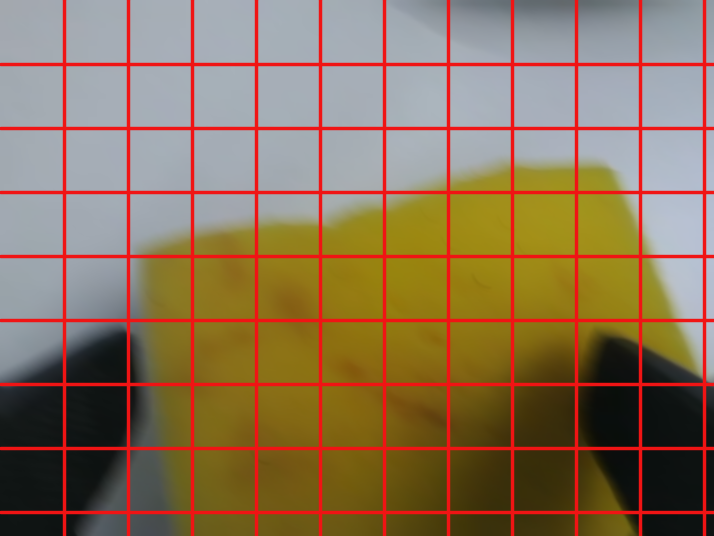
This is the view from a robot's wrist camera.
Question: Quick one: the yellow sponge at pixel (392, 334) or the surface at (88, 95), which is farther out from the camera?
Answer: the surface at (88, 95)

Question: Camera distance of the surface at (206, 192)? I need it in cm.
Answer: 20.2 cm

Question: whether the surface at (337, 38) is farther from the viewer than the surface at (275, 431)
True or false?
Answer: true

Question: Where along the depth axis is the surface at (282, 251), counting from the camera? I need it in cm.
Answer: 13.5 cm

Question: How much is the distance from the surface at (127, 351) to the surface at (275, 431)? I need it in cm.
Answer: 3.6 cm

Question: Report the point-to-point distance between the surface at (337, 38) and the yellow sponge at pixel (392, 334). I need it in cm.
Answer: 13.6 cm

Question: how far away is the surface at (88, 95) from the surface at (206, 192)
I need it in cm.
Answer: 6.1 cm

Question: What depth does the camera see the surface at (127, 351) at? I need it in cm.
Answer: 11.6 cm

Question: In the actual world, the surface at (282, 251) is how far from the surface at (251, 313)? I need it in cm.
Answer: 1.7 cm

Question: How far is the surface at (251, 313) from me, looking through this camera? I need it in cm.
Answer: 13.0 cm

